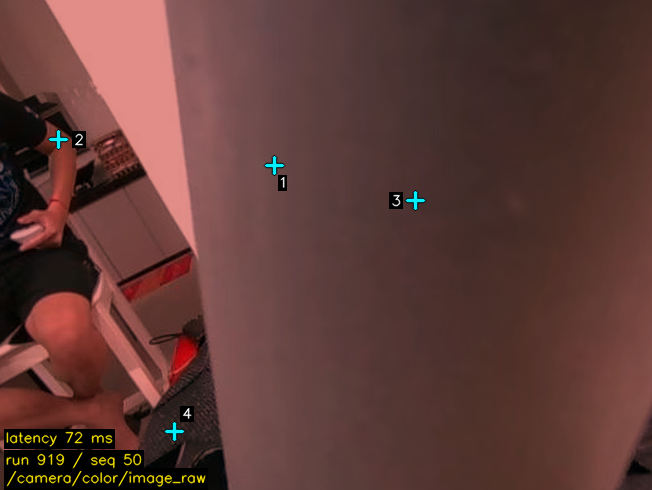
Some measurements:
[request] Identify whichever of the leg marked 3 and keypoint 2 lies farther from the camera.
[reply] keypoint 2
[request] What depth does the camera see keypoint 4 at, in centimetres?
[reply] 6.8 centimetres
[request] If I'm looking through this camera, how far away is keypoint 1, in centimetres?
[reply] 4.9 centimetres
